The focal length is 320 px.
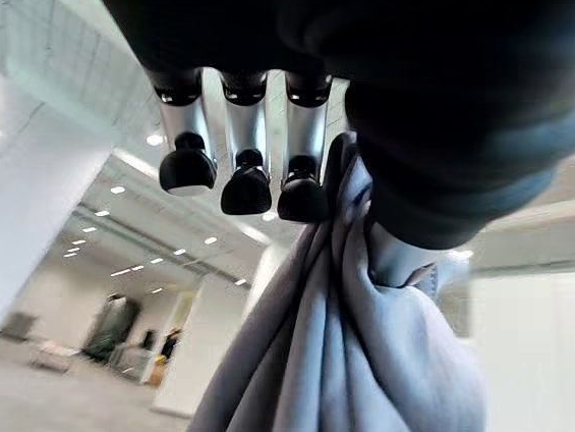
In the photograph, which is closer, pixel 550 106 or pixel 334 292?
pixel 550 106

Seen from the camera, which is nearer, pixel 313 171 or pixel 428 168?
pixel 428 168

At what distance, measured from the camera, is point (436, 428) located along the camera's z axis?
90mm

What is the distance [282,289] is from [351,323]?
0.02 m

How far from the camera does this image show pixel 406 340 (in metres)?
0.10

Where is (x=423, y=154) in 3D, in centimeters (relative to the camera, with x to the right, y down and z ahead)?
(2.7, -1.2, 6.3)

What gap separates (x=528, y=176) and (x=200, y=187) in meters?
0.11

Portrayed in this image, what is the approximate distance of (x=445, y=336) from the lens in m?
0.11

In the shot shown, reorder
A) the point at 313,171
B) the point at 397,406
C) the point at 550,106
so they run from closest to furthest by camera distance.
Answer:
the point at 550,106 → the point at 397,406 → the point at 313,171

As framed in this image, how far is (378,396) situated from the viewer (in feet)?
0.27

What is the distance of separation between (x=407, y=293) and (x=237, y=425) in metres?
0.07

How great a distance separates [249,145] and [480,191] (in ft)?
0.31

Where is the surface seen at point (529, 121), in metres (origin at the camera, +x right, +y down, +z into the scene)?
(0.041, -0.016, 0.053)

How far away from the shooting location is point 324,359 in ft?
0.28

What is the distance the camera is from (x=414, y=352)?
3.81 inches

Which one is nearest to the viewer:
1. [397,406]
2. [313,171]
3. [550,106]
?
[550,106]

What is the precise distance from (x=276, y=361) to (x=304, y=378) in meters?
0.01

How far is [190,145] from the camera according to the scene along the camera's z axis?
13.4 centimetres

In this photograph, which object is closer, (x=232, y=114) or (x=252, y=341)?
(x=252, y=341)

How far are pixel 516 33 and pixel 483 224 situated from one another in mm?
49

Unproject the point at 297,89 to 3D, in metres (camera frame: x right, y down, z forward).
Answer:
(0.004, -0.045, 0.115)

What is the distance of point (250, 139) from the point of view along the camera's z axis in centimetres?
13.9

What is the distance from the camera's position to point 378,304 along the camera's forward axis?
9.6 centimetres
